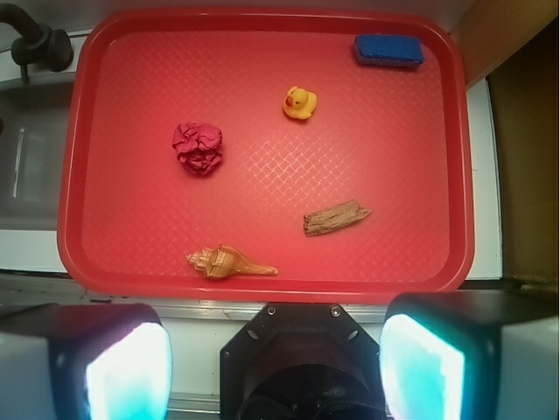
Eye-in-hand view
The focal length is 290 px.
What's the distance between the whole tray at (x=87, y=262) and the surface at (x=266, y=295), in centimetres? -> ~19.0 centimetres
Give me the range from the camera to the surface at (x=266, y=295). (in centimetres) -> 27.6 centimetres or so.
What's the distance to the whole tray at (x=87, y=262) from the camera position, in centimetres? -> Approximately 29.5 centimetres.
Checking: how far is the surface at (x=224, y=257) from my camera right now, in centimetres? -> 27.5 centimetres.
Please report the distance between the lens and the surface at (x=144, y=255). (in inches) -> 11.7 inches from the camera.
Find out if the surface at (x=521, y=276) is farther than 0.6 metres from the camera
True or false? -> False.
